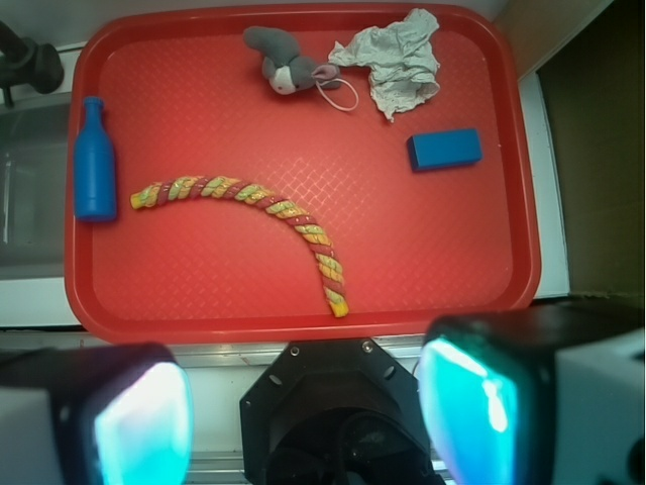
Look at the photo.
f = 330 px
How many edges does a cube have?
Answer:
A cube has twelve edges.
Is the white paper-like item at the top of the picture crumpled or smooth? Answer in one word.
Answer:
Crumpled
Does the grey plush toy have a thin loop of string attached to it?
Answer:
Yes, it does.
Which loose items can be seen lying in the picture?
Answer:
There is a blue bottle, a grey plush toy, a crumpled white paper-like item, a blue block and a twisted red and yellow rope-like piece.
Is the distance from the camera to the spot at pixel <600, 139> greater than the distance to the spot at pixel <26, 194>?
Answer:
No.
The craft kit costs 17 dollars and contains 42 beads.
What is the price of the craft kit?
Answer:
The craft kit costs 17 dollars.
